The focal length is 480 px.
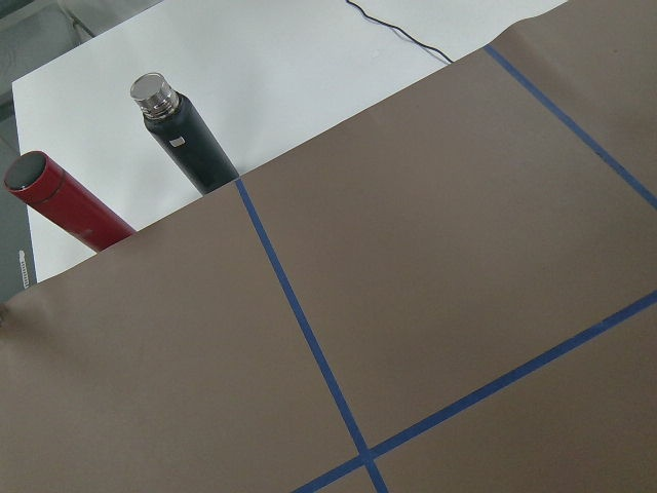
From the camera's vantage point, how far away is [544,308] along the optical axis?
1.623 feet

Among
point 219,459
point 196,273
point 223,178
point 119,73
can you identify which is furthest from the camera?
point 119,73

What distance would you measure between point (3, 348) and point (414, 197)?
0.569 m

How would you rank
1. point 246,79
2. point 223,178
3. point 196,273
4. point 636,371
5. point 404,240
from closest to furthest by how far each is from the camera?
point 636,371 → point 404,240 → point 196,273 → point 223,178 → point 246,79

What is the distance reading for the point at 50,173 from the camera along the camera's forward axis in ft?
1.961

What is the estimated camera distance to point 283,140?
2.710 feet

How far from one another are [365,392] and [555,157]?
356mm

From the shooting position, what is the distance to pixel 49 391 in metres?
0.581

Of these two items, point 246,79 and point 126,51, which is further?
point 126,51

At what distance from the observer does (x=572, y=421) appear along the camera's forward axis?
44.3cm

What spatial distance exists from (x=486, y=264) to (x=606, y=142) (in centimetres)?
21.4

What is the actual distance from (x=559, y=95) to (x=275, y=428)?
1.750 ft

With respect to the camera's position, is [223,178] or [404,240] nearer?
[404,240]

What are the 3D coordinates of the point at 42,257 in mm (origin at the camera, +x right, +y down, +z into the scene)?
(-494, 14, 823)

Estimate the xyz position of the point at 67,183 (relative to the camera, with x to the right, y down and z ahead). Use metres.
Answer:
(-0.339, -0.086, 0.617)

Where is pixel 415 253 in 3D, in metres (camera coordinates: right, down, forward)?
(0.100, 0.004, 0.556)

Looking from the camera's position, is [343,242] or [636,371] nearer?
[636,371]

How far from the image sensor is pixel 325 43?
0.913 meters

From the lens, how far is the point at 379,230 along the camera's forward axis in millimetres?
580

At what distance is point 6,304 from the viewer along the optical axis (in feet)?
2.157

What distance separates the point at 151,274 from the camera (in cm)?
62.6

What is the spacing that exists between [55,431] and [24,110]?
2.594ft

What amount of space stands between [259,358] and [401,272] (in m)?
0.190
